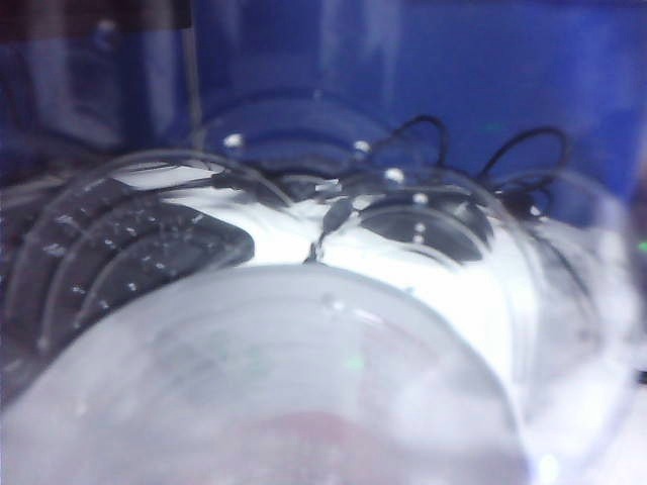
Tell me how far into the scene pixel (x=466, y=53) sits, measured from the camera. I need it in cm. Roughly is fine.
Approx. 51 centimeters.
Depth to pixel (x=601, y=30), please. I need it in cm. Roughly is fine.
Approx. 46 centimeters.
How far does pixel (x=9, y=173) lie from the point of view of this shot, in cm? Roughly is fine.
Approx. 44 centimeters.
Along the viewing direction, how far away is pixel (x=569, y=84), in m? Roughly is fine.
Approx. 0.49 meters.
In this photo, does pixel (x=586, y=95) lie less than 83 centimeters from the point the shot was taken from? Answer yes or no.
Yes.
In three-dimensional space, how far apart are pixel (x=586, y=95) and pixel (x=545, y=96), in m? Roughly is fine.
Approx. 0.04 meters.
